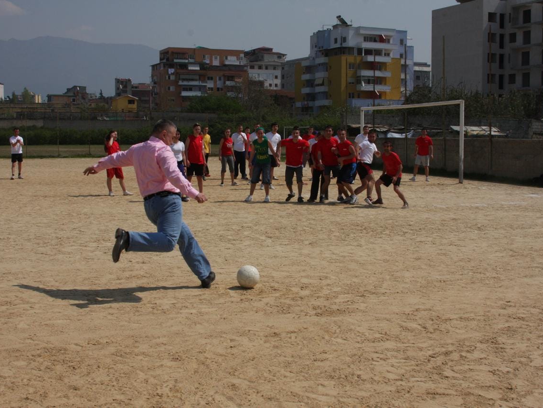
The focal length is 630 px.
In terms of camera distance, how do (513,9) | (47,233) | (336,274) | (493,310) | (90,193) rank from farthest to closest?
(513,9) > (90,193) > (47,233) > (336,274) > (493,310)

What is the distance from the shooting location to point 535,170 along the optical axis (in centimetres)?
2195

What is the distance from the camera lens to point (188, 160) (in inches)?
674

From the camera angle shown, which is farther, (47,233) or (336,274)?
(47,233)

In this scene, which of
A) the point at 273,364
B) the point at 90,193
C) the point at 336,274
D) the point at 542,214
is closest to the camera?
the point at 273,364

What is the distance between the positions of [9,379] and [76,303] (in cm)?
201

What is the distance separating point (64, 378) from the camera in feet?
14.8

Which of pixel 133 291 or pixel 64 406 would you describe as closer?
pixel 64 406

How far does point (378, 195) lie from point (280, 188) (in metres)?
5.08

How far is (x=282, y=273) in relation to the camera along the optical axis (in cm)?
792

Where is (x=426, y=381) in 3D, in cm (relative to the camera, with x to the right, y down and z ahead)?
(109, 125, 444)

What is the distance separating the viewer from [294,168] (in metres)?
15.8

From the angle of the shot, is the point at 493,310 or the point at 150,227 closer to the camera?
the point at 493,310

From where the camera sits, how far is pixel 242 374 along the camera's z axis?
4.59 meters

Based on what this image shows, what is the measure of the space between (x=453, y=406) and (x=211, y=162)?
31.3 metres

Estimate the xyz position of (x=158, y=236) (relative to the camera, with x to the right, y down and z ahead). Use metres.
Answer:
(-1.15, 0.33, 6.45)

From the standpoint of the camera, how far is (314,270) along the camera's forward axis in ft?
26.6

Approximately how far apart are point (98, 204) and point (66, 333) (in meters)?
10.3

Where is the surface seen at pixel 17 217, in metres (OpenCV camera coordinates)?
(-5.21, 0.28, 13.04)

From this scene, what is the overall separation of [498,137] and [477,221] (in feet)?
50.0

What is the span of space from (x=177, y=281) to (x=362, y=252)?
9.98 ft

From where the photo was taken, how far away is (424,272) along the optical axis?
7.96 meters

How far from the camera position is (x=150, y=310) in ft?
20.4
